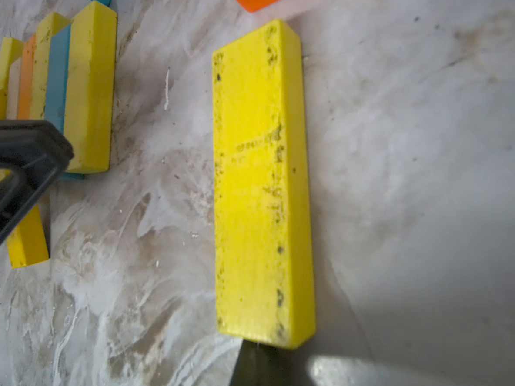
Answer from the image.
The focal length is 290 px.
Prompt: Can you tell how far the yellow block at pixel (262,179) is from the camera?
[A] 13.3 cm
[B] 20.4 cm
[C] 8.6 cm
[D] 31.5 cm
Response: C

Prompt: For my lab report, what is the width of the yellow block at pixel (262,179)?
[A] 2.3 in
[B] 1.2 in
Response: B

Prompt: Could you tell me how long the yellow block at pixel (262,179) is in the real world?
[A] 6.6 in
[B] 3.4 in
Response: B

